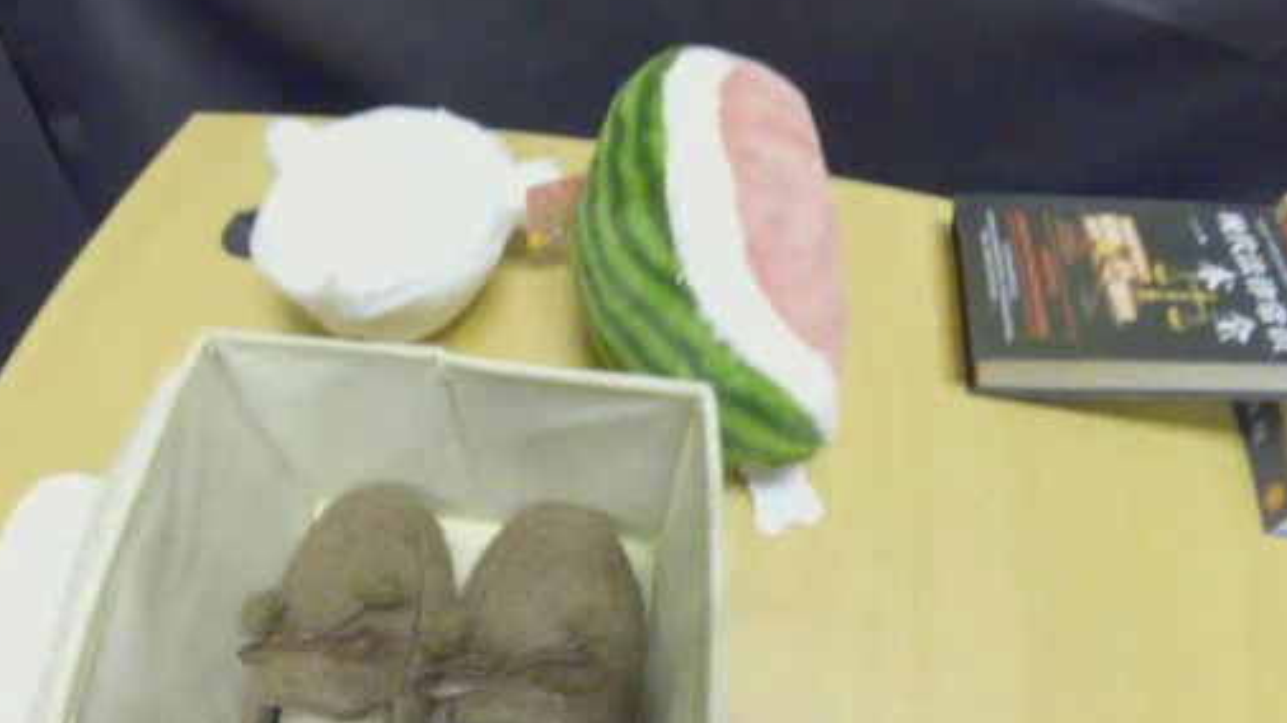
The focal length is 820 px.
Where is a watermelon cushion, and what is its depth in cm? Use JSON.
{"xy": [713, 248], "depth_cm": 38.3}
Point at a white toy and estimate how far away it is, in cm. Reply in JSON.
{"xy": [382, 215], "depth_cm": 42.4}
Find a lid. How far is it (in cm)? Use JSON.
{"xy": [11, 658], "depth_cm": 32.5}
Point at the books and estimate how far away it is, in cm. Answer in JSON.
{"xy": [1219, 327], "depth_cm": 43.4}
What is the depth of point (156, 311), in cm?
49.2
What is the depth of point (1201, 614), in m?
0.404
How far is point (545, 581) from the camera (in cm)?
33.8
